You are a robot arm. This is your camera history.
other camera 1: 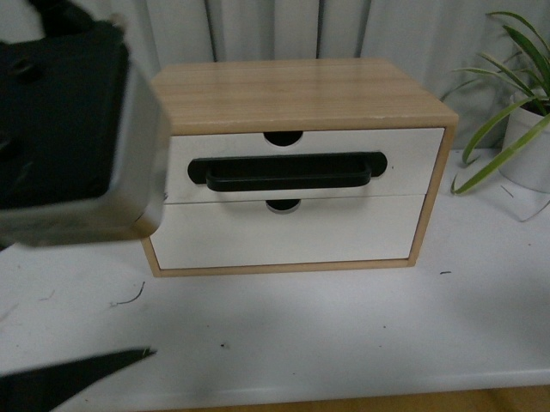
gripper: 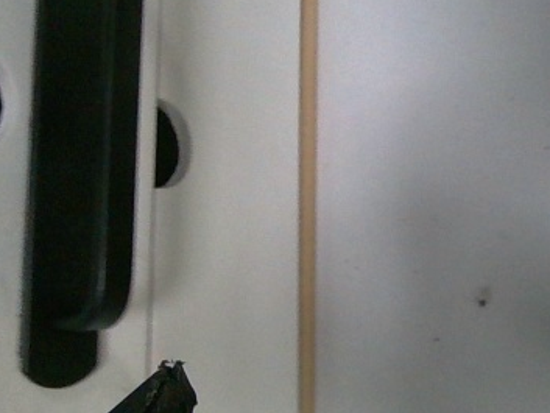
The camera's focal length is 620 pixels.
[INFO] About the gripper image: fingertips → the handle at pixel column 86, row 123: 16.7 cm
